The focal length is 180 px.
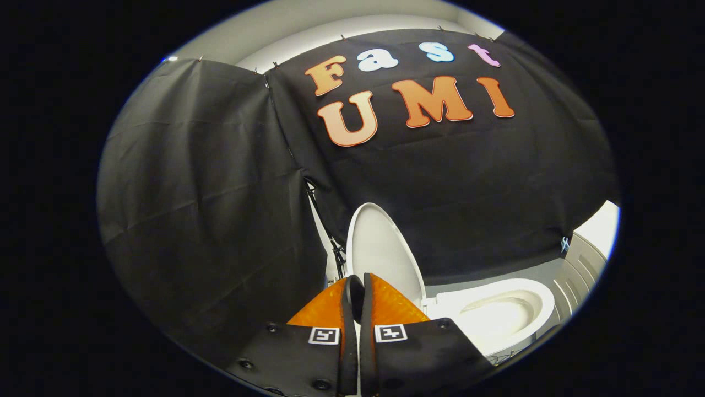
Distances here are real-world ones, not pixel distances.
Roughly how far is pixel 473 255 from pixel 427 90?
3.624 ft

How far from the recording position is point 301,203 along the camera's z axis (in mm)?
1041

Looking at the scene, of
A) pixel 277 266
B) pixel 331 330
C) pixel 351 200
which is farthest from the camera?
pixel 351 200

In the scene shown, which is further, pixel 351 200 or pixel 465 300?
pixel 351 200

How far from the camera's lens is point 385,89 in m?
0.770

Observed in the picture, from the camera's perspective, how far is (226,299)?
0.486 meters

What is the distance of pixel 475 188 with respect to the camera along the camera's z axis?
0.791 metres

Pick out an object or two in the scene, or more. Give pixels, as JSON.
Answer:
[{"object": "toilet seat", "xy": [542, 300]}, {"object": "toilet lid", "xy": [379, 247]}]

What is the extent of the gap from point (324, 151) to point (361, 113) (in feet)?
1.097

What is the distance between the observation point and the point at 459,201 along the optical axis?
2.746 feet

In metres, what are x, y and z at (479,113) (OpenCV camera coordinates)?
(0.640, -0.553, 0.663)

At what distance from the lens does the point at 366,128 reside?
872 mm

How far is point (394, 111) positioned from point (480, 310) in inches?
40.79

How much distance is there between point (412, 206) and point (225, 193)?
911mm

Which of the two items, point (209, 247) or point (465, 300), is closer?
point (465, 300)

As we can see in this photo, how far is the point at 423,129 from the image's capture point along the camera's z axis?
0.786 meters

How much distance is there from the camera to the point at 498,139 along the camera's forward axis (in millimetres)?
669

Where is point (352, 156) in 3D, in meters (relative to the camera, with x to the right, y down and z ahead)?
(-0.028, -0.307, 0.952)
